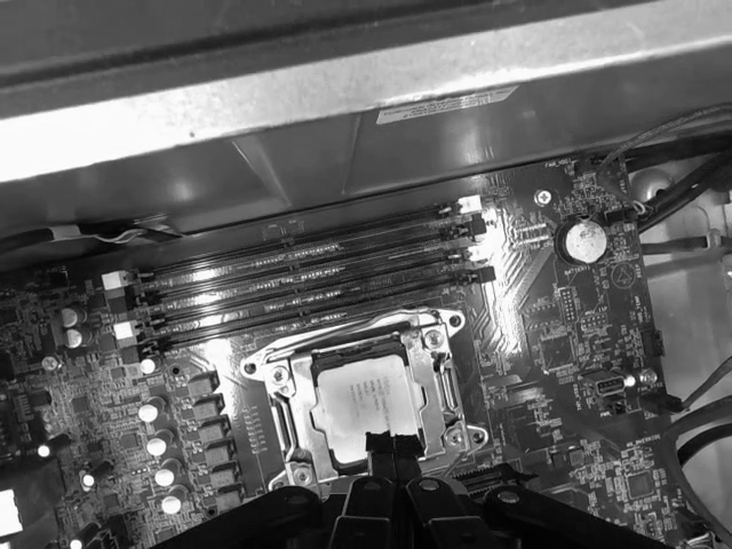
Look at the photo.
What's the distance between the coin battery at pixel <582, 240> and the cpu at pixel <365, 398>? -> 123 mm
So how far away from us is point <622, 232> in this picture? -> 216 mm
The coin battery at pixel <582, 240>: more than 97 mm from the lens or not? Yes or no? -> yes
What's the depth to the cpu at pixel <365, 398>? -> 201 mm
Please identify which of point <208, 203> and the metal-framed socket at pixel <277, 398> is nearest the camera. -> point <208, 203>
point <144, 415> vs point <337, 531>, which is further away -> point <144, 415>
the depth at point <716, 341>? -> 236 mm
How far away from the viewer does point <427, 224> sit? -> 204 mm
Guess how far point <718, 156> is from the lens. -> 224 mm
